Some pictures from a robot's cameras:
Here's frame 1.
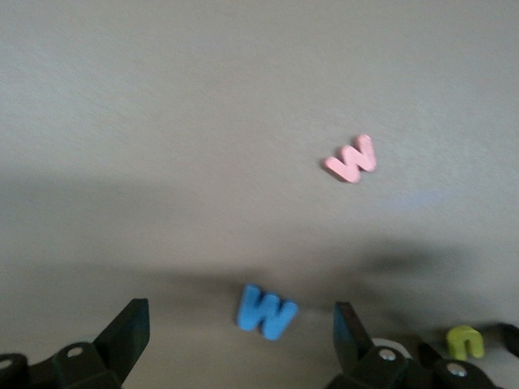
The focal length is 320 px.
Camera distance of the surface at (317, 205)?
~8.8 in
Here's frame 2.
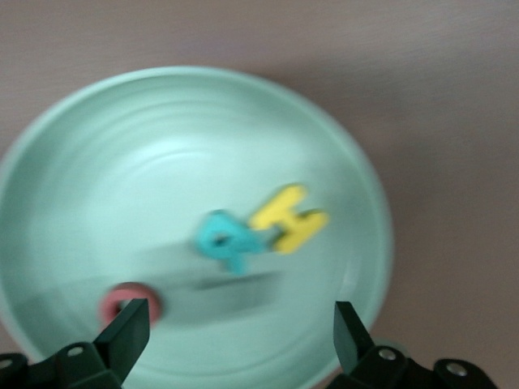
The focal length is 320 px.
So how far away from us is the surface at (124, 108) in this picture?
~5.7 in
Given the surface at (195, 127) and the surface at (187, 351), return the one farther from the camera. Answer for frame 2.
the surface at (187, 351)
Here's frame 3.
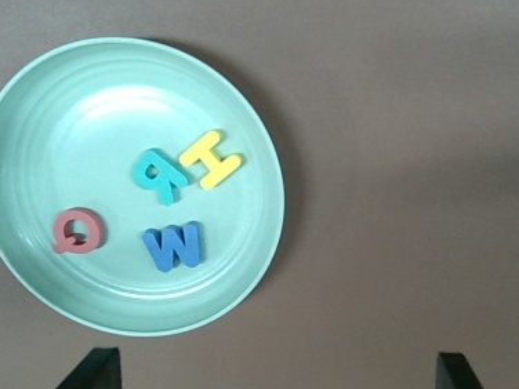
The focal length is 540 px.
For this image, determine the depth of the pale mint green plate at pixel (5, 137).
~14.1 in
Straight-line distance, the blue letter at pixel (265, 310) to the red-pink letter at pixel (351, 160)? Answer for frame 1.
~4.8 in
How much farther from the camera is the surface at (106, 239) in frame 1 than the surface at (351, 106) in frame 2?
1.6 in
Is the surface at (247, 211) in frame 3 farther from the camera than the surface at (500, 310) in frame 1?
yes
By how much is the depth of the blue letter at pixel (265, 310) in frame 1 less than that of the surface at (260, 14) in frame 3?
4.5 in
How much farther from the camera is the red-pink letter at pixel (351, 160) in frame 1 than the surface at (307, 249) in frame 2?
1.3 in
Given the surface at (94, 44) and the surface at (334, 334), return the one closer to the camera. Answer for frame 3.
the surface at (94, 44)
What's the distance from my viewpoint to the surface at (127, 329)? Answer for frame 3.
~15.0 in
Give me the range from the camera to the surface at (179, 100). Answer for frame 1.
~8.2 in
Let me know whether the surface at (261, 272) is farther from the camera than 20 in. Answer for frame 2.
no
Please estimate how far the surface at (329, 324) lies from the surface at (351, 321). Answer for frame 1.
~4.5 in
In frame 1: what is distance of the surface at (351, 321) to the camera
~5.0 in
